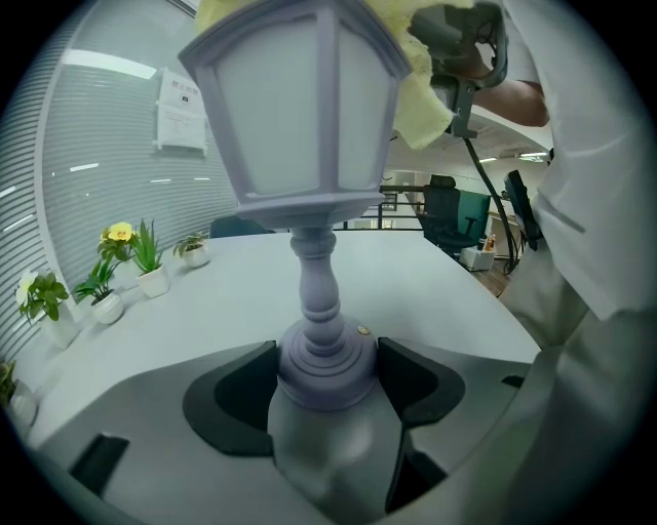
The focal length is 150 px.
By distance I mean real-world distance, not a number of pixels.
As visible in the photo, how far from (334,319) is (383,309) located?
0.325ft

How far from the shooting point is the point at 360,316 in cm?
15.2

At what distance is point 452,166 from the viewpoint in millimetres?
2288

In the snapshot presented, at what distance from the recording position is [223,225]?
0.763m

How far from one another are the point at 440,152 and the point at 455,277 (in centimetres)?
363.9

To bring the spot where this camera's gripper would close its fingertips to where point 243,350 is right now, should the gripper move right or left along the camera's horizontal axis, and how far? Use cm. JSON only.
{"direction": "left", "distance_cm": 5.0}

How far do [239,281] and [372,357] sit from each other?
8.68 inches

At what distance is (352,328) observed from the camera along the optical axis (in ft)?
0.341

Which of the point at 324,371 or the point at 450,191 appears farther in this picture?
the point at 450,191

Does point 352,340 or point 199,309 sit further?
point 199,309

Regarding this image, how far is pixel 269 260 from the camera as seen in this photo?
30.0 centimetres

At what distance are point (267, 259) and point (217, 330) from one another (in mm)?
186

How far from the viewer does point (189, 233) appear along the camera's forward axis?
2.177ft

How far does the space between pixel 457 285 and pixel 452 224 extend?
5.803 feet

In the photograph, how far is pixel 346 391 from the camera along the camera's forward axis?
2.84 inches

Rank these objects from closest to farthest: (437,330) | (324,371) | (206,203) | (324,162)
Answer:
(324,162) < (324,371) < (437,330) < (206,203)

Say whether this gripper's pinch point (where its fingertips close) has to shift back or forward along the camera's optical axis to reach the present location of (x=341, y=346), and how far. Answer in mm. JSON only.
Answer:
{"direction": "back", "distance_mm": 24}

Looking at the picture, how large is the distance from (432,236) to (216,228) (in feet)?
6.422

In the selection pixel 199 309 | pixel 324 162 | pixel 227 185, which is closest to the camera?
pixel 324 162

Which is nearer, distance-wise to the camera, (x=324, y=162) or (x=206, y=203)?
(x=324, y=162)

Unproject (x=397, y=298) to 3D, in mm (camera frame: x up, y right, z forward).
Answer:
(-42, 84, 173)

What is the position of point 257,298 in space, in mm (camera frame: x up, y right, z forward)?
(-45, -91, 186)

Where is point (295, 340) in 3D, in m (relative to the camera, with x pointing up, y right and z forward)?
(-0.053, -0.022, 0.099)

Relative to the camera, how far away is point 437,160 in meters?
2.349

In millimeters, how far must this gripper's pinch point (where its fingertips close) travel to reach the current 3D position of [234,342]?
98

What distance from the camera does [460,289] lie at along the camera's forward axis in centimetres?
17.4

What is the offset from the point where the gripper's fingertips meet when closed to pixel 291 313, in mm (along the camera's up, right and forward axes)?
(-1, -48, 51)
